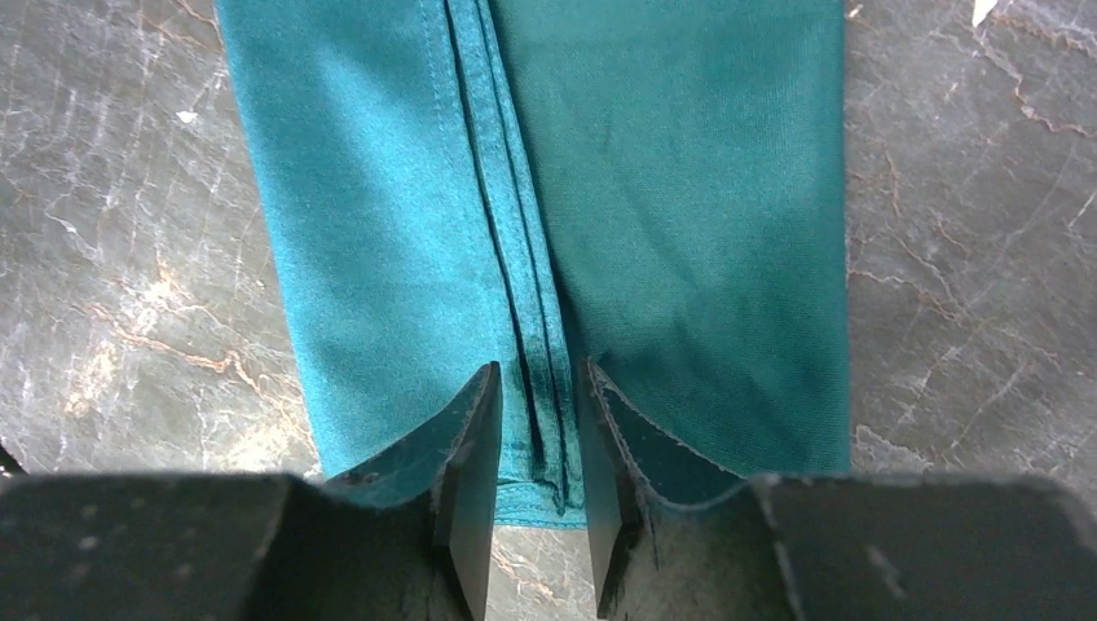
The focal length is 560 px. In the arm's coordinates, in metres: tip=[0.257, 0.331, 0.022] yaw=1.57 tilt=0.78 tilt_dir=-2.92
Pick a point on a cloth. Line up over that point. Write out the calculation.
Cloth: pixel (550, 174)
Where the gripper would land: (542, 372)
Offset right in the image ~ 0.001 m
Offset up in the image ~ 0.053 m
Image right, in the arm's axes = (cos(yaw), sin(yaw)) = (cos(1.57), sin(1.57)) = (0.001, 1.000)
Image up, in the arm's axes = (-sin(yaw), cos(yaw)) = (-1.000, 0.001)
Move = offset right * image right + offset up * image up = 0.001 * (0.001, 1.000) + 0.053 * (-1.000, 0.001) = (-0.053, 0.001) m
Target = tip + move = (0.257, 0.331) + (-0.053, 0.001) = (0.204, 0.332) m
Length of the move = sqrt((-0.053)**2 + 0.001**2) = 0.053 m
Lined up to begin with (within 0.02 m)? 0.053 >= 0.02, so no
